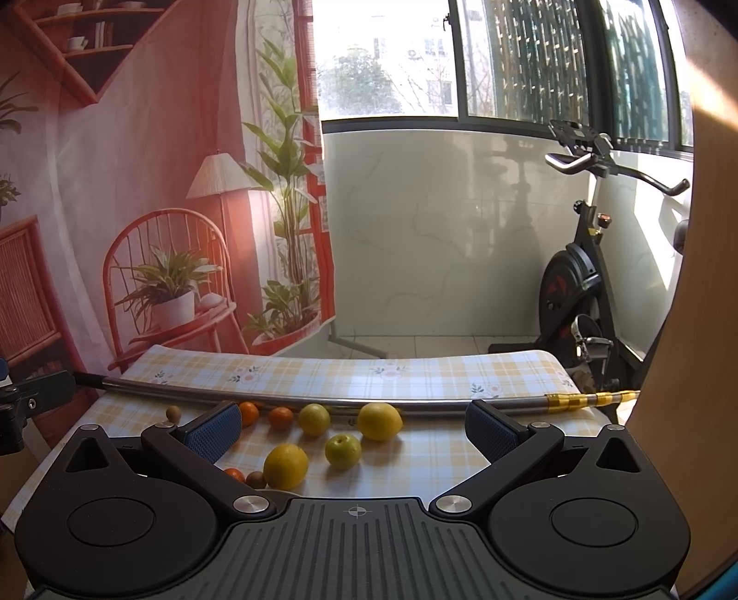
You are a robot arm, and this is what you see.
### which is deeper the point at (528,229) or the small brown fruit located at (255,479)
The point at (528,229)

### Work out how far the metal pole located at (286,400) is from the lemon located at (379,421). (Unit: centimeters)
15.8 cm

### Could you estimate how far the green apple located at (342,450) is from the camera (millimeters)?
415 mm

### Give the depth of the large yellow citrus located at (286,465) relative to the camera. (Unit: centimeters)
38.4 cm

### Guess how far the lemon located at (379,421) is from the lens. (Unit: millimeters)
453 mm

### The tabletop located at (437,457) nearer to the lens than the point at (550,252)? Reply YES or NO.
YES

